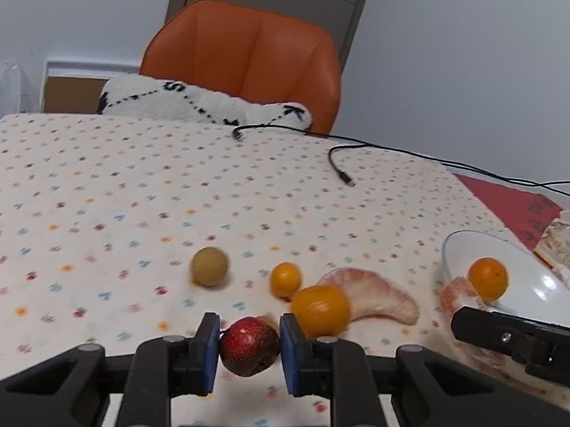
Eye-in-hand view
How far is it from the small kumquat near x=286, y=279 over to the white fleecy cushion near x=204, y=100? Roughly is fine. 65 cm
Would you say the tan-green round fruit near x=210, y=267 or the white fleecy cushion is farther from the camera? the white fleecy cushion
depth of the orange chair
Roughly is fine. 90 cm
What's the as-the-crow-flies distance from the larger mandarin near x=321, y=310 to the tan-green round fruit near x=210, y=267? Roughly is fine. 8 cm
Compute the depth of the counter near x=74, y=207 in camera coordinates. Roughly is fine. 30 cm
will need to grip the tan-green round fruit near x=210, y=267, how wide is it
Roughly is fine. 3 cm
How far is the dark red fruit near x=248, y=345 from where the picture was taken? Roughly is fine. 14 cm
